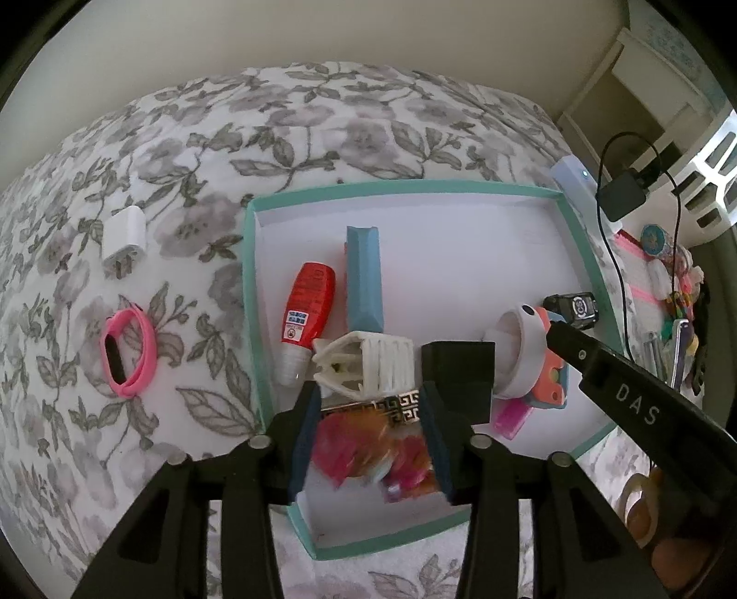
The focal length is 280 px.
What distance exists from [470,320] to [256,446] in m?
0.166

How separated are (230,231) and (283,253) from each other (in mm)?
50

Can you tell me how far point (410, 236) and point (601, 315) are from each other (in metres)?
0.201

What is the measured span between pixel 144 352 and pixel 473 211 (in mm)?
278

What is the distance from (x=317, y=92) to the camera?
9.75 inches

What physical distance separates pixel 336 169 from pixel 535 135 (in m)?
0.310

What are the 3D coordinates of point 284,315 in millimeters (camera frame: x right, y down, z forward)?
(-49, -1, 165)

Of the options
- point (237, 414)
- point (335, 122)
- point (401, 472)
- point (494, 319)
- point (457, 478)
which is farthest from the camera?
point (335, 122)

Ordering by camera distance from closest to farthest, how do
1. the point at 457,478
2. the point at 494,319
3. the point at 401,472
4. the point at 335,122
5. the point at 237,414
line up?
the point at 457,478, the point at 401,472, the point at 237,414, the point at 494,319, the point at 335,122

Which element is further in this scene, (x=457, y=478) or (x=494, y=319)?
(x=494, y=319)

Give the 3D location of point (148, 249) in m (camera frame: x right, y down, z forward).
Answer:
(-0.181, -0.056, 0.178)

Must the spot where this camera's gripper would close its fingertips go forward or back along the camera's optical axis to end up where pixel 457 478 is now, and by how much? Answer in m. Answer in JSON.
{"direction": "back", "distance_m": 0.065}

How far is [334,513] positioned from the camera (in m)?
0.150

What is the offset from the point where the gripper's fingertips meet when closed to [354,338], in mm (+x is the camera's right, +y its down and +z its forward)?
(-6, -25, -4)

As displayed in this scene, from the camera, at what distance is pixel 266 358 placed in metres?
0.160

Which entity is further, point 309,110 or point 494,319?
point 309,110

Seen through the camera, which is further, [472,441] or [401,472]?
[401,472]

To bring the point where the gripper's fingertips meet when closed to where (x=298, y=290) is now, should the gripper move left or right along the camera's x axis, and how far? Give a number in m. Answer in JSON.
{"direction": "left", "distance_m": 0.041}

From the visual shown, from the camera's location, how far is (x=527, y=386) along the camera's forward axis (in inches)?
5.91

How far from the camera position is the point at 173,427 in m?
0.150

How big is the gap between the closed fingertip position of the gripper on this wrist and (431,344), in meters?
0.051

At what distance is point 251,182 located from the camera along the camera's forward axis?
203mm

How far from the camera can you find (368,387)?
0.124m

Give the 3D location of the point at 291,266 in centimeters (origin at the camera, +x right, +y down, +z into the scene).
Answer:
(-5.2, -3.5, 18.7)

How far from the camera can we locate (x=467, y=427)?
84 millimetres

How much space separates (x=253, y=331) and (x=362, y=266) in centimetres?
7.1

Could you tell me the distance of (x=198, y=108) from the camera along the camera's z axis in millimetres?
227
